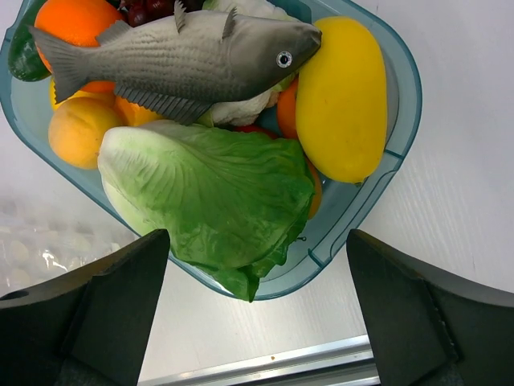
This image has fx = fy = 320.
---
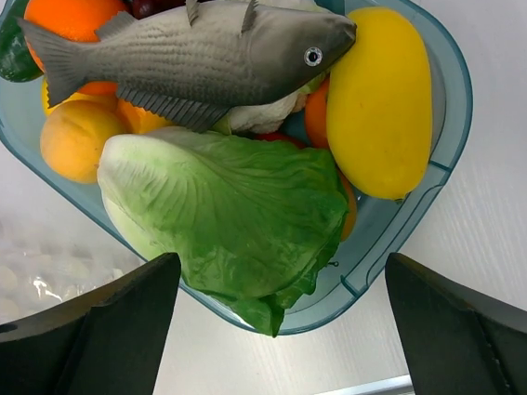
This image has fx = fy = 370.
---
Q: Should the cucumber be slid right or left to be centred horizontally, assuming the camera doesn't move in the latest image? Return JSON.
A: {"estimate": "right"}
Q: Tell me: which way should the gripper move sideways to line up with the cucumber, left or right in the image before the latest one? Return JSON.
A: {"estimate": "left"}
